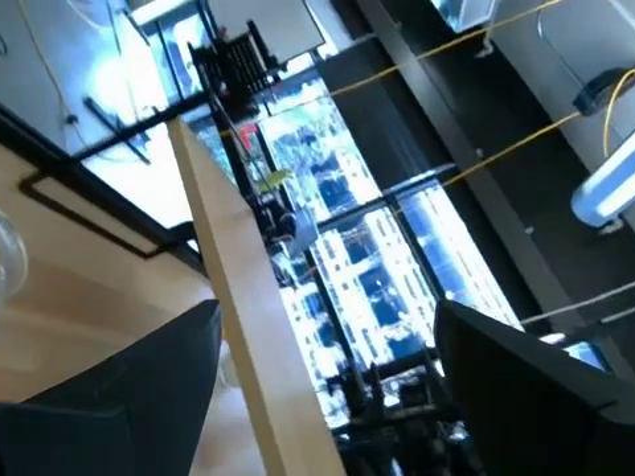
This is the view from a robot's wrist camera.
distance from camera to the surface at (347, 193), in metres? Estimated at 3.157 metres.
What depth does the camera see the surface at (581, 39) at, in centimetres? Maybe 242.6 centimetres.
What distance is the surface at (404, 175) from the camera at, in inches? Looks like 123.1 inches.
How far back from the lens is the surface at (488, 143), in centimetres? About 305.6 centimetres from the camera.
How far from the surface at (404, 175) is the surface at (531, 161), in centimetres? Just about 83.2 centimetres.
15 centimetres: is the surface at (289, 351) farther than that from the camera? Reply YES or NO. YES.
